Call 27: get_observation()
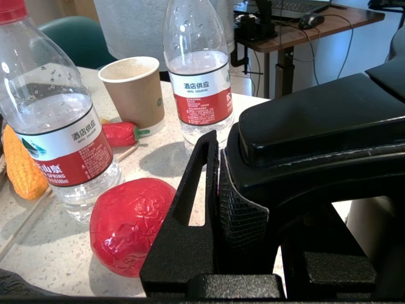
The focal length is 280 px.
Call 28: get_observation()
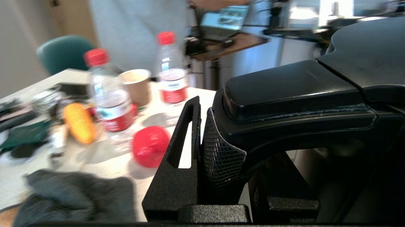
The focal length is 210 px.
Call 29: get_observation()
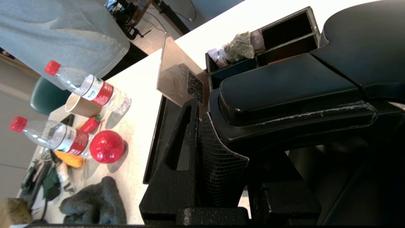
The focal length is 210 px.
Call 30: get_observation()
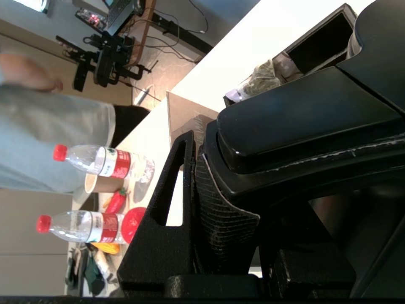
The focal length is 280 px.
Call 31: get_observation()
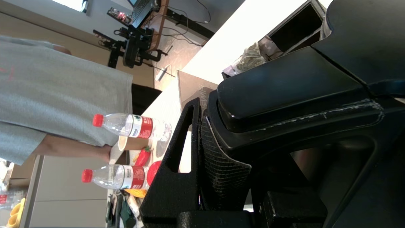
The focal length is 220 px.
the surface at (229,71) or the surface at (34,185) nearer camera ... surface at (229,71)
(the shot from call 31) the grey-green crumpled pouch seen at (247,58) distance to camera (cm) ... 29.6
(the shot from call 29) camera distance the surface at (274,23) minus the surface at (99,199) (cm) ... -19.2
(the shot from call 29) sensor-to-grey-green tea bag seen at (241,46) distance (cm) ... 29.3
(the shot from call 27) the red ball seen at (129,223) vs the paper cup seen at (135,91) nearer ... red ball
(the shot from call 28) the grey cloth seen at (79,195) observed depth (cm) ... 31.3
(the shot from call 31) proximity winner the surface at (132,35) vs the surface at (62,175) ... surface at (132,35)
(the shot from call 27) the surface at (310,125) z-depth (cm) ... 6.9
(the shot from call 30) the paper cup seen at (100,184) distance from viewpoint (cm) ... 67.7
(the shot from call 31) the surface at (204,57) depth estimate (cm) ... 57.2
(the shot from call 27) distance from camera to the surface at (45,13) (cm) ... 181.8
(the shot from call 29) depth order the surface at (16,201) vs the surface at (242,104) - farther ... surface at (16,201)
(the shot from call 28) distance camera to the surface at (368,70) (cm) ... 6.9
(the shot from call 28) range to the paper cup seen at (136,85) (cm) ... 51.1
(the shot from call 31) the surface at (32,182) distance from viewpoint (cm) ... 164.4
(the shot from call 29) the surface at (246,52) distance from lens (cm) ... 29.3
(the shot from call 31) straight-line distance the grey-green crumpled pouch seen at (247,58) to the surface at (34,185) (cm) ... 202.6
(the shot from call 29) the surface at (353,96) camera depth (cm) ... 6.5
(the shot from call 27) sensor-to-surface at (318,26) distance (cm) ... 92.1
